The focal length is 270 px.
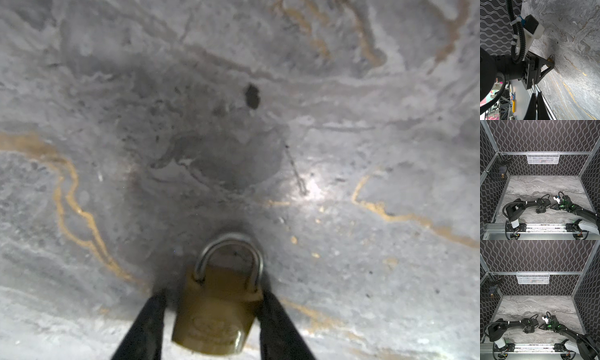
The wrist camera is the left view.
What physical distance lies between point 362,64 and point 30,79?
8.3 centimetres

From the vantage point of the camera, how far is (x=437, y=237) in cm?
9.4

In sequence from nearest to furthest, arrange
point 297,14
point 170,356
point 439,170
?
1. point 297,14
2. point 439,170
3. point 170,356

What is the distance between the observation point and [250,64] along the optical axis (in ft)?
0.21

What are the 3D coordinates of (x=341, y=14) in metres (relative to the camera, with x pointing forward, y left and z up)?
(0.063, -0.023, 0.036)

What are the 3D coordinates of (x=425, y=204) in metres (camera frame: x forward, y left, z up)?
(0.088, -0.055, -0.006)

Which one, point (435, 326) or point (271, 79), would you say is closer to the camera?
point (271, 79)

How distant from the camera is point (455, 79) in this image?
0.07 meters

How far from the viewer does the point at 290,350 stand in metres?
0.07

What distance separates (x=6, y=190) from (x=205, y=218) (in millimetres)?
59

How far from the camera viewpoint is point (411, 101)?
2.90 inches

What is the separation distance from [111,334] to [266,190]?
0.258ft

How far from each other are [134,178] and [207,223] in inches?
1.01

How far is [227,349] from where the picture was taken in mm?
91

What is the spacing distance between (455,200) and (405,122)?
31 millimetres

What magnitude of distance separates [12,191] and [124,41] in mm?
54

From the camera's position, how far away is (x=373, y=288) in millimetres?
102

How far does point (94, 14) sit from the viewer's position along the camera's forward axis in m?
0.06

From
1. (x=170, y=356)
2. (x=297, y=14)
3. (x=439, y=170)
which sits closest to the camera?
(x=297, y=14)

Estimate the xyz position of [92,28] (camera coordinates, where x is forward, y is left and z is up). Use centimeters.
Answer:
(5.8, 3.5, 3.3)

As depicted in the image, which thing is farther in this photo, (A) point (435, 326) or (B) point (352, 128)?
(A) point (435, 326)

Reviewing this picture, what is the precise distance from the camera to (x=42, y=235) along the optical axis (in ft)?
0.27

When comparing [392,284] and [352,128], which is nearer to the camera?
[352,128]
